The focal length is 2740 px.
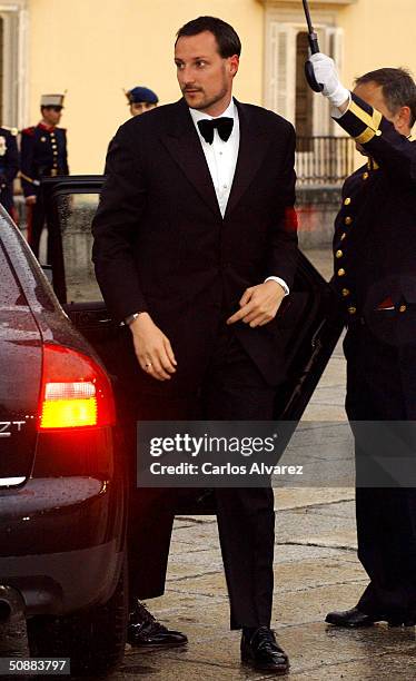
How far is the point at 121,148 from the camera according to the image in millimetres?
7302

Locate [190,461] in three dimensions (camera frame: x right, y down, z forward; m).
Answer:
(-0.05, 0.33, 7.47)

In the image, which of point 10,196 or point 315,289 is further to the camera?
point 10,196

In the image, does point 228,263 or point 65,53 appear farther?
point 65,53

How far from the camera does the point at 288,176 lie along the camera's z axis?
24.6 feet

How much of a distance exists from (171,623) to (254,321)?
3.42ft

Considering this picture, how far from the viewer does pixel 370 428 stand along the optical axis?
25.8ft

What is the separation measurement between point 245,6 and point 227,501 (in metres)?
31.4

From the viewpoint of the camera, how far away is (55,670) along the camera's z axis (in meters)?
6.91

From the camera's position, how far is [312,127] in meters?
39.8

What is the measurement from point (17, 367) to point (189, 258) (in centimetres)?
107

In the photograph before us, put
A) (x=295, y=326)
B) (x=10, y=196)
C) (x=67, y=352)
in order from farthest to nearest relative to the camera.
(x=10, y=196) → (x=295, y=326) → (x=67, y=352)

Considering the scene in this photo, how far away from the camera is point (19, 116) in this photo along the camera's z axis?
35.1 metres

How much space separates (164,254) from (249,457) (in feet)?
1.98

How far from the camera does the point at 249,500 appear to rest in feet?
23.9

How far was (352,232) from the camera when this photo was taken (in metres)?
7.86

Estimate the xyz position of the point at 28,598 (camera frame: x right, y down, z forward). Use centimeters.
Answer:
(-41, 58, 621)

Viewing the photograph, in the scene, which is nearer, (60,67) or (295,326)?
(295,326)

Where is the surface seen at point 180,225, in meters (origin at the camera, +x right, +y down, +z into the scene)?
(-0.07, -0.31, 7.29)

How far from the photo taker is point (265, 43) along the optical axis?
38751 mm

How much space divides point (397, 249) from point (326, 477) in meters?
3.78

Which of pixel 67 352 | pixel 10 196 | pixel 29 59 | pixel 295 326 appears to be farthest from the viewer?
pixel 29 59

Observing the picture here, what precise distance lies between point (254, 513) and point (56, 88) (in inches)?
1110
